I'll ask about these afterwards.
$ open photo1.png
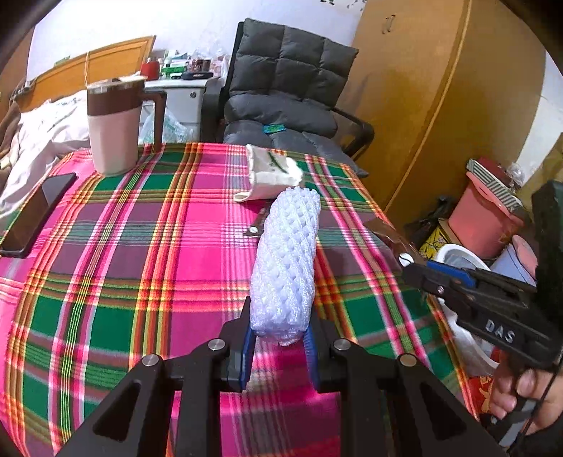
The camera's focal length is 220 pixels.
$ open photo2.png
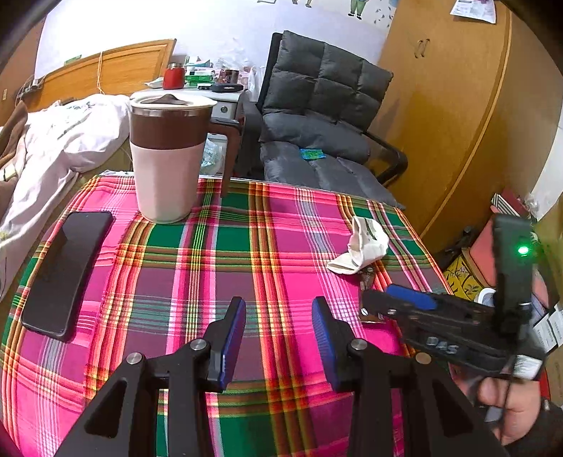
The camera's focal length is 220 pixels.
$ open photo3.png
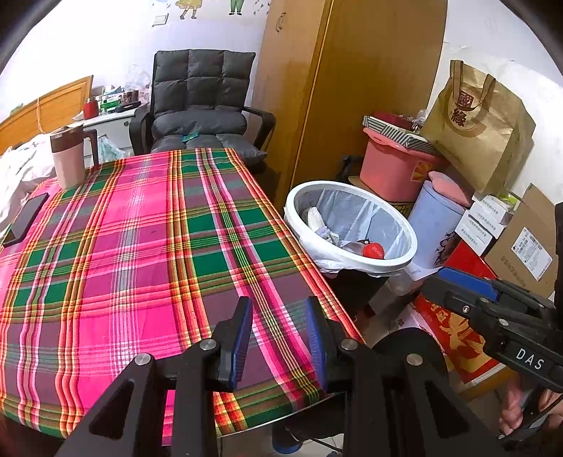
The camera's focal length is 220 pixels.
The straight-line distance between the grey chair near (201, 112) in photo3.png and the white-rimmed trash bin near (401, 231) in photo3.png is 33.8 in.
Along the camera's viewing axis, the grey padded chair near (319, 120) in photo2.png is 27.3 in out.
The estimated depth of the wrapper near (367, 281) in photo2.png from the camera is 9.0 in.
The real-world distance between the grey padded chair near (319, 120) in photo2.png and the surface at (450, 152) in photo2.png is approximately 17.4 in.
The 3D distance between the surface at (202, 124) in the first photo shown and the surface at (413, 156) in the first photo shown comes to 22.7 in.
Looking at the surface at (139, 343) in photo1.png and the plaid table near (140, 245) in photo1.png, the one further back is the plaid table near (140, 245) in photo1.png.
